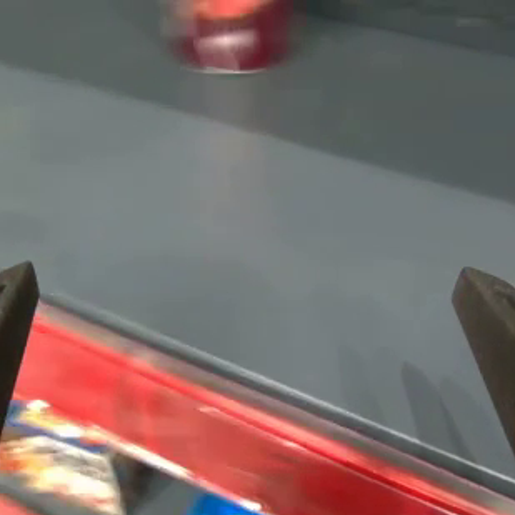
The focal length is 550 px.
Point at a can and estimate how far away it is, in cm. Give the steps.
Location: (230, 34)
Endpoints: (170, 36), (289, 36)
Apparent span = 289 − 170 = 119 px
Physical span ≈ 6.9 cm
Depth = focal length × physical span / apparent span = 550 × 6.9 / 119 = 31.9 cm
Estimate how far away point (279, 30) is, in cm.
30.6
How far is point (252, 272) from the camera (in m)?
0.207
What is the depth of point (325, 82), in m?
0.293
